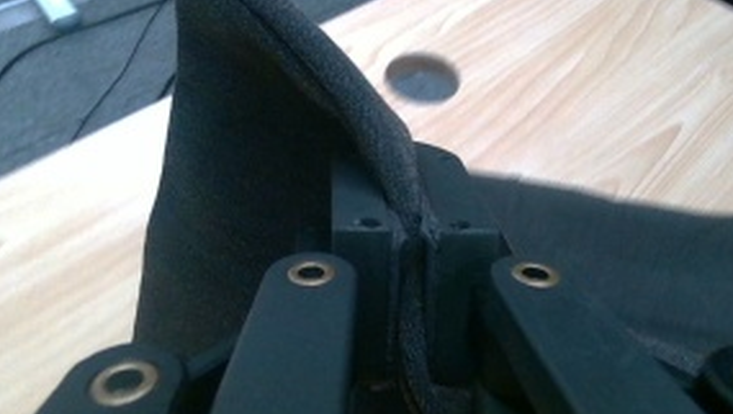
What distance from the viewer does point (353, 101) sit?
0.320 feet

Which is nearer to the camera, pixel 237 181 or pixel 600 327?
pixel 600 327

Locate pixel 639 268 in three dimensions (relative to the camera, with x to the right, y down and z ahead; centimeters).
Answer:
(13.4, 3.1, 27.8)

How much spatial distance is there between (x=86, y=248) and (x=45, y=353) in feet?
0.18

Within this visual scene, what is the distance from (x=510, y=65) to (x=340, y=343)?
349 mm

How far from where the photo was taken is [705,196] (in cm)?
31.9

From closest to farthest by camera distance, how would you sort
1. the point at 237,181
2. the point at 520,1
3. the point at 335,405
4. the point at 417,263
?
the point at 335,405 < the point at 417,263 < the point at 237,181 < the point at 520,1

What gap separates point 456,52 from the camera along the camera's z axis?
1.260 ft

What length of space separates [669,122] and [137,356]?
0.37m

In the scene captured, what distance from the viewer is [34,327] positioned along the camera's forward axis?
25.6 cm

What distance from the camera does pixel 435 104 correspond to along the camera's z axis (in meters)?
0.35

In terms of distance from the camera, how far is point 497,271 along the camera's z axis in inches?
3.09

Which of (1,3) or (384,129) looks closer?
(384,129)

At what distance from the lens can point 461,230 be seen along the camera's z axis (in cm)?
8.5

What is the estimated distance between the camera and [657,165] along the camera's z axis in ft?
1.09

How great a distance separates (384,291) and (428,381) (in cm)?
1.7

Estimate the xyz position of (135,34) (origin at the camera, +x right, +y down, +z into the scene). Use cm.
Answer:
(-55.8, -41.5, 131.4)

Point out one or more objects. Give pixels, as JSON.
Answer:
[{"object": "cloth", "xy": [284, 83]}]
